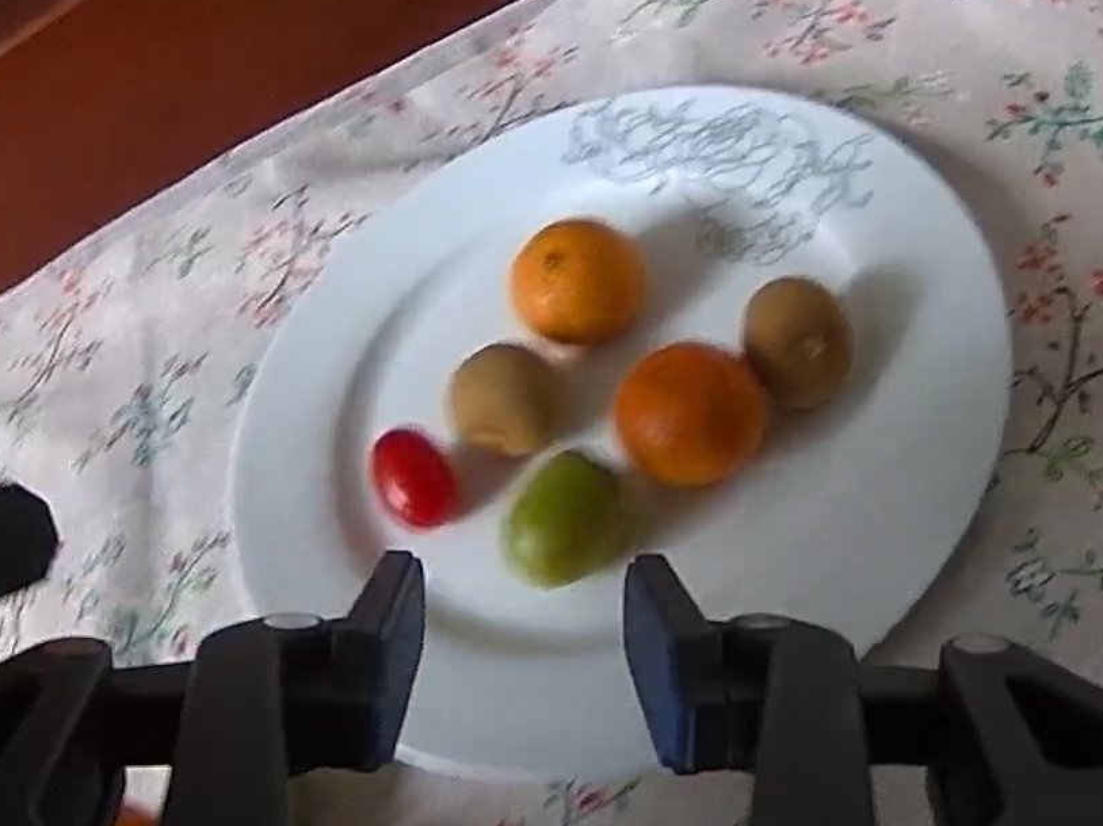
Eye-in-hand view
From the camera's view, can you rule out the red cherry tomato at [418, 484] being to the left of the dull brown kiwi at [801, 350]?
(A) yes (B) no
B

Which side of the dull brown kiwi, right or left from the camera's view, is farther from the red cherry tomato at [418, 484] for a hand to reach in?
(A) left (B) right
B

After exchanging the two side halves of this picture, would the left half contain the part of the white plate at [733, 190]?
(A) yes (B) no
A

